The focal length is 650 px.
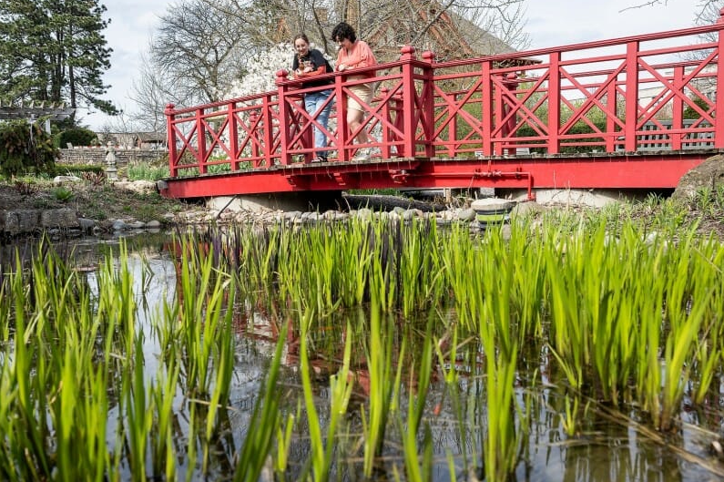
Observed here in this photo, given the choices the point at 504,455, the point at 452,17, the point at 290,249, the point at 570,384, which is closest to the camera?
the point at 504,455

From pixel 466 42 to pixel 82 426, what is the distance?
15.5 metres

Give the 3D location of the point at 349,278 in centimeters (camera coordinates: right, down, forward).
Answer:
(-6, 17, 293)

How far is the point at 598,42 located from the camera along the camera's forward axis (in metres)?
7.33

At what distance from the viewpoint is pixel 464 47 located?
15325 millimetres

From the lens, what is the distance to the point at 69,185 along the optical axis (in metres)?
11.5

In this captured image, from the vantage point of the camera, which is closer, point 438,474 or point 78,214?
point 438,474

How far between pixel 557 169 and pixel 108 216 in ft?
21.4

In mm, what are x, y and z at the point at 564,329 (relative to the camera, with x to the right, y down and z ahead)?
(583, 256, 1905)

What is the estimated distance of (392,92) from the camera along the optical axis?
8.23 m

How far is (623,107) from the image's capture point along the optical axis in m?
17.4

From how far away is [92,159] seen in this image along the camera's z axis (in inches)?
894

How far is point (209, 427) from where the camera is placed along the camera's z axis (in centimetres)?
142

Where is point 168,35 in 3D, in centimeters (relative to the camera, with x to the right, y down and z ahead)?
(-766, -808, 2577)

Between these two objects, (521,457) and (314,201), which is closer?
(521,457)

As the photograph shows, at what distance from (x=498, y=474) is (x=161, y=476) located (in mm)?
699

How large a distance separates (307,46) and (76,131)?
72.5ft

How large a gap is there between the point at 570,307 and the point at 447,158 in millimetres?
6601

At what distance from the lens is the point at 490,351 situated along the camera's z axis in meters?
1.49

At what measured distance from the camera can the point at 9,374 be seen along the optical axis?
1.31m

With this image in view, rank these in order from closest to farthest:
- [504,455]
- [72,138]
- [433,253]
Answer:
[504,455] < [433,253] < [72,138]

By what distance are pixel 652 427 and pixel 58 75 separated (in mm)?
39028

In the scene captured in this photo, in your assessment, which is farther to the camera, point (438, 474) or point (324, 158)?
point (324, 158)
